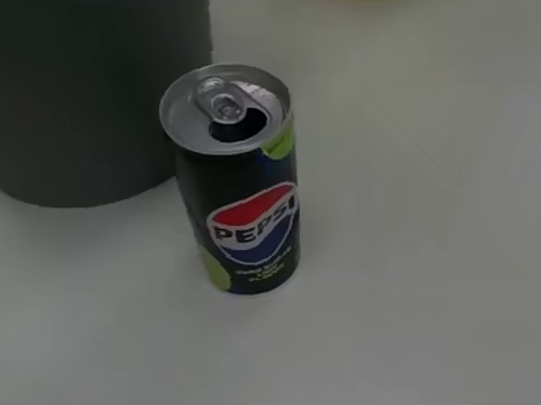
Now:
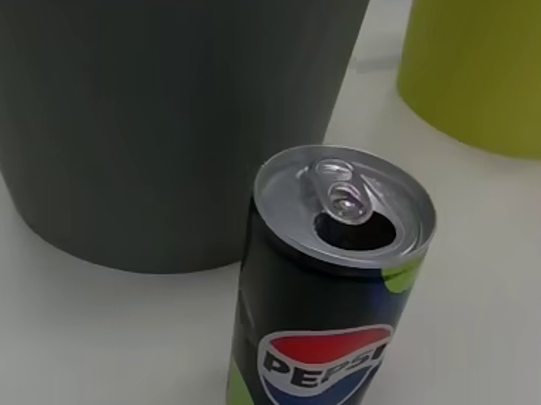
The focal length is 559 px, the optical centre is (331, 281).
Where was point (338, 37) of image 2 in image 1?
out of view
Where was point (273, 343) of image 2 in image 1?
[214, 219]
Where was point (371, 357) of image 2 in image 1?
[288, 207]
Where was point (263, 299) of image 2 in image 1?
[196, 192]
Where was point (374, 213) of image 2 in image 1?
[247, 109]
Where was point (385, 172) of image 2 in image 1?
[248, 75]
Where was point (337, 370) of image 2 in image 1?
[265, 223]
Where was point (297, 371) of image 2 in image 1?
[238, 233]
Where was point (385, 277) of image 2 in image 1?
[267, 151]
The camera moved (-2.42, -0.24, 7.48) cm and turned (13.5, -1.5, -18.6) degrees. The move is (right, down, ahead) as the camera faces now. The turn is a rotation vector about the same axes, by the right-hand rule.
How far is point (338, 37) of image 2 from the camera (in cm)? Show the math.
Match in image 1: out of view, so can't triangulate
Depth by eye ≈ 22.1 cm
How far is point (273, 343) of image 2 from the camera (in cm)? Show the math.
Match in image 1: (214, 219)
Lens distortion: small
With the camera's turn undone = (214, 219) rotated by (-13.5, 1.5, 18.6) degrees = (234, 317)
Disparity in x = 234 − 273 = -39 px
Pixels from centre = 234 − 331 = -97 px
Depth = (focal length × move right − pixels from centre × move ahead) / disparity = (559 × (-2.42) − (-97) × 7.48) / (-39) = (-1352.78 − (-725.56)) / (-39) = -627.22 / (-39) = 16.1 cm
